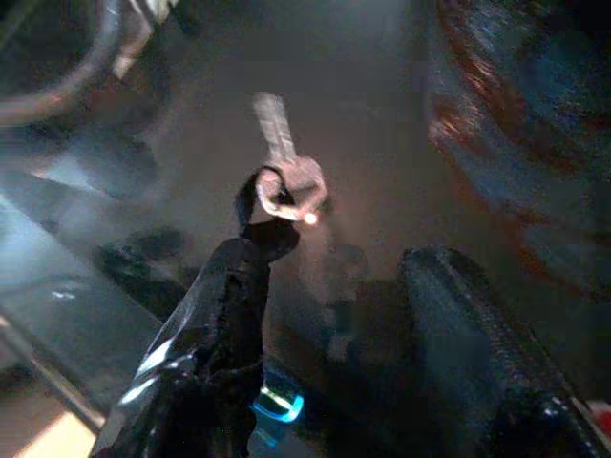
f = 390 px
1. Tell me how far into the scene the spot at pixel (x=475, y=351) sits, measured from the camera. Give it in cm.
6.7 cm
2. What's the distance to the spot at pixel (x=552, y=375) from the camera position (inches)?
2.4 in
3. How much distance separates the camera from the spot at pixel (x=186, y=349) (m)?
0.061 m
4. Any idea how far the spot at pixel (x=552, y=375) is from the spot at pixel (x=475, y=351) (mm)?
11 mm
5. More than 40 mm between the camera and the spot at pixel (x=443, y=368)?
Yes
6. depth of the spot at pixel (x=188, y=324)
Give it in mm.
65 mm
